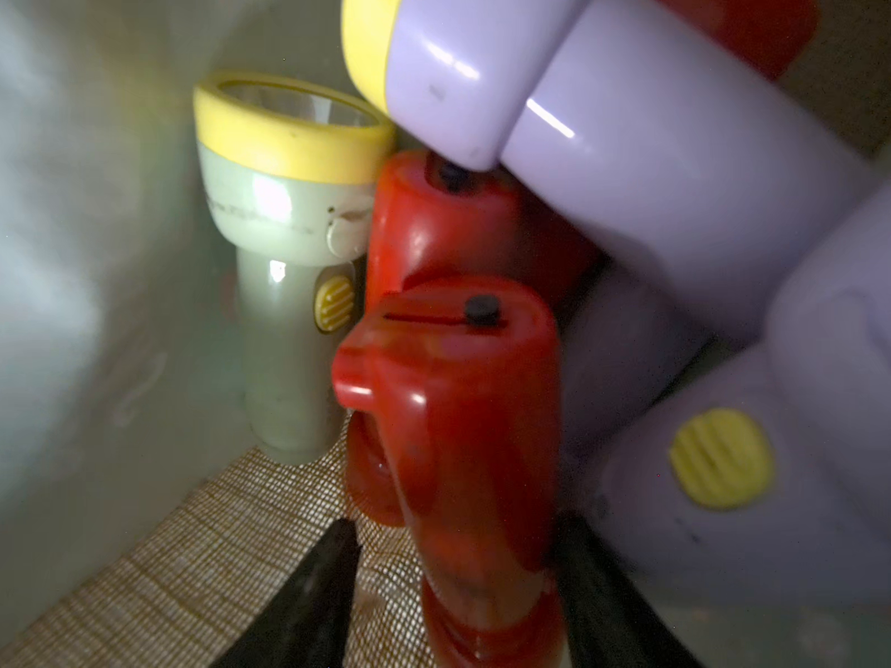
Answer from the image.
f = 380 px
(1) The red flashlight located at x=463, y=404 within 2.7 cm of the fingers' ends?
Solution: no
